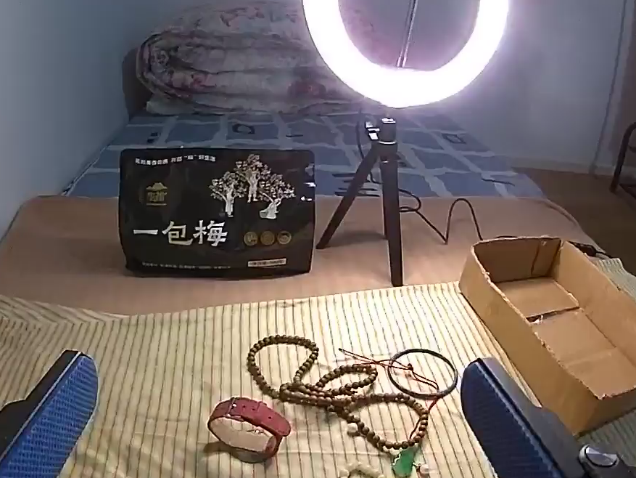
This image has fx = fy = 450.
Suppose the photo fades out column by column, beginning on the left. Is the black bag seen at (x=199, y=210) gone before the middle of the picture?
yes
Pulling the black bag seen at (x=199, y=210) to centre it in the picture: is the trailing edge its left or right side?
left
